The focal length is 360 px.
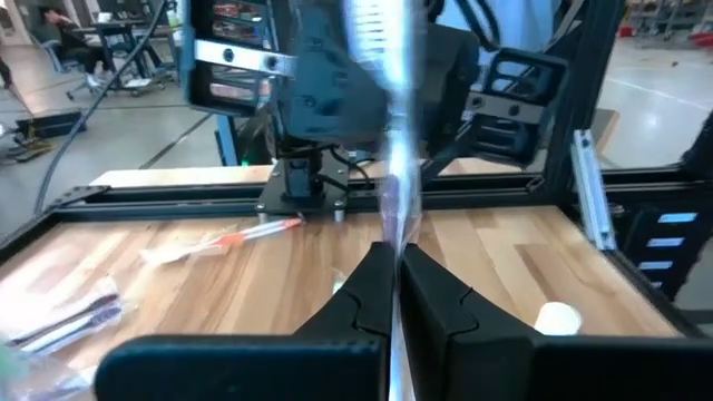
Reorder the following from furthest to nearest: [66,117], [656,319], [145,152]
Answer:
[66,117] > [145,152] > [656,319]

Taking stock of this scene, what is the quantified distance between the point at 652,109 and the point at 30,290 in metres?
3.65

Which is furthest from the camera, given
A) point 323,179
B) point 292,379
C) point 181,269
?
point 323,179

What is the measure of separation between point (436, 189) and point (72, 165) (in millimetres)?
3190

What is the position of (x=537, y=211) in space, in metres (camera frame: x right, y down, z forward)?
(0.250, 0.010, 0.504)

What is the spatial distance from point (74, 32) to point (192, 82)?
504.2 centimetres

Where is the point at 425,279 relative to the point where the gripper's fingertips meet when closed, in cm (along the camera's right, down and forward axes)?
(0.5, -0.2, -2.9)

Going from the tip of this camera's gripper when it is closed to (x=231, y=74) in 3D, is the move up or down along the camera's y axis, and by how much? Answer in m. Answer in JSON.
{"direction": "up", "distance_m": 0.083}

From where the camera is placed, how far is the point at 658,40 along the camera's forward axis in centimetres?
391.7

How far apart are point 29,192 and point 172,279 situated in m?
2.81

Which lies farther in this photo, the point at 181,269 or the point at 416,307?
the point at 181,269

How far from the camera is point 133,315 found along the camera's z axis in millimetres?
359

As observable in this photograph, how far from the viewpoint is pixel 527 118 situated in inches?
7.29

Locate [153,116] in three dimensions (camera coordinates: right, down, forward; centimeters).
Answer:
(-218.6, -92.8, 380.3)

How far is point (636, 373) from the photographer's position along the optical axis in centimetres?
3.6

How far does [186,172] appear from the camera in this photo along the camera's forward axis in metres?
0.64

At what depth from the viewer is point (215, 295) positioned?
381mm

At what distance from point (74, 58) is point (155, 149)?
6.782ft

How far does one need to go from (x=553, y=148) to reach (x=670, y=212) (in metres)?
0.20

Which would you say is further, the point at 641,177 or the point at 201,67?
the point at 641,177

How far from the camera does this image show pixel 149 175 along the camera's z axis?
633mm

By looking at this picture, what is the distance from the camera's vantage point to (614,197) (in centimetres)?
50.9

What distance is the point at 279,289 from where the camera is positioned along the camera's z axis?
0.39 metres

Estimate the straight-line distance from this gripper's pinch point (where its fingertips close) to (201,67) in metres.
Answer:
0.14

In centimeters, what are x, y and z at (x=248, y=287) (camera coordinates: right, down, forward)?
(-11.9, 9.1, 39.0)

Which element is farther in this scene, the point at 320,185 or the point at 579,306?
the point at 320,185

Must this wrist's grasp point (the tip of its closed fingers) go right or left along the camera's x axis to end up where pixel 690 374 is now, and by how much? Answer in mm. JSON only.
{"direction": "right", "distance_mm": 23}
